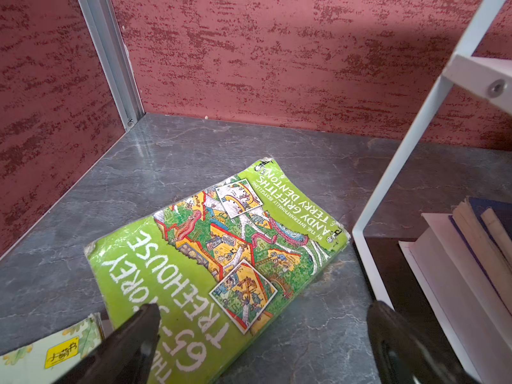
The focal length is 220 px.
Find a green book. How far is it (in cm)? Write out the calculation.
Location: (224, 255)
Opposite edges: (188, 196), (258, 334)
Apparent span = sqrt((258 - 188)**2 + (334 - 196)**2) = 155 px
True span ~ 13.0 cm
Depth = focal length * true span / apparent span = 220 * 13.0 / 155 = 18.5 cm
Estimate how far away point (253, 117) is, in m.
0.448
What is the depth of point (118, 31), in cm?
36.1
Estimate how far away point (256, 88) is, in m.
0.410
